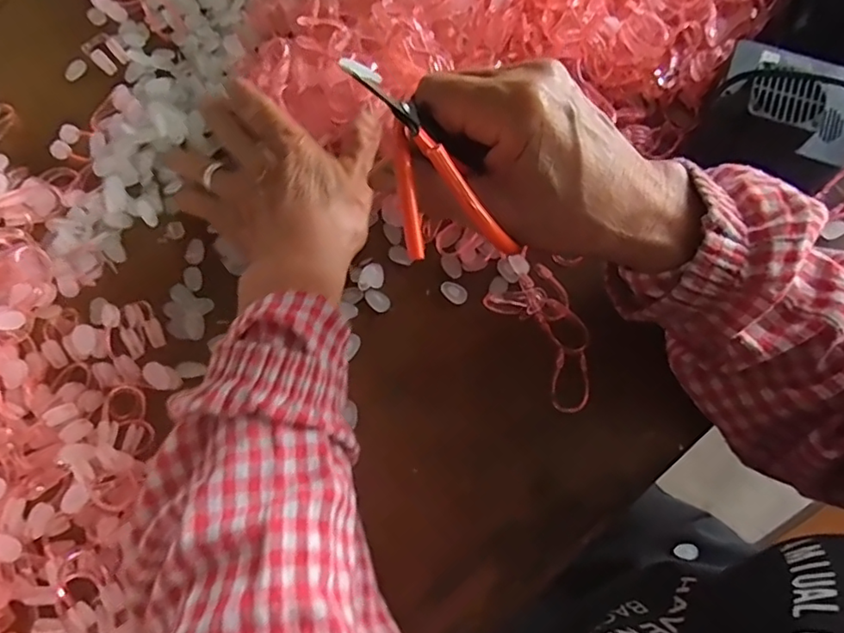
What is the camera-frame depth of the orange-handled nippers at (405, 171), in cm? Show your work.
Edges: (355, 60), (500, 252)
True size parallel to the image plane ≈ 9.3 cm
Size in the image = √((500 - 355)² + (252 - 60)²) = 241 px
Focal length ≈ 570 px
Distance = focal length · true size / size in the image = 570 · 9.3 / 241 = 22.0 cm
